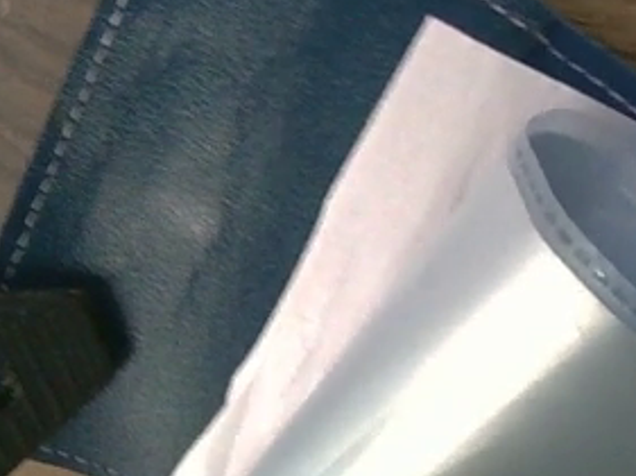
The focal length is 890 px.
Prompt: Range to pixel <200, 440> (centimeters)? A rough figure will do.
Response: 13 cm

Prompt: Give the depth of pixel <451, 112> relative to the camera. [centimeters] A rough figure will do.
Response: 10 cm

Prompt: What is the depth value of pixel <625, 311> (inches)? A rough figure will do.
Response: 3 in

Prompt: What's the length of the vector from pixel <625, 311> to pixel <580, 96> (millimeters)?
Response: 31 mm

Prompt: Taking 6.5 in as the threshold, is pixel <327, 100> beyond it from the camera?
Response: no

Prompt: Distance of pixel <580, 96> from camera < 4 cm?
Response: no

